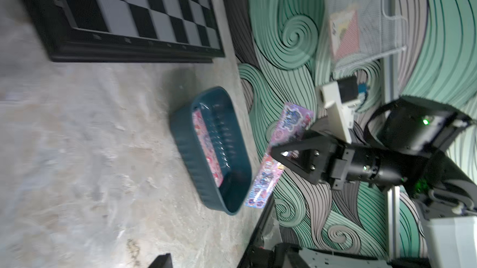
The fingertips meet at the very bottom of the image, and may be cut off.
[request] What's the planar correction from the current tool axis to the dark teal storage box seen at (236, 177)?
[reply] Move 2.1 centimeters right and 17.7 centimeters down.
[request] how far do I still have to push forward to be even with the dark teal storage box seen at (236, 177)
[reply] About 34.9 centimeters, forward only.
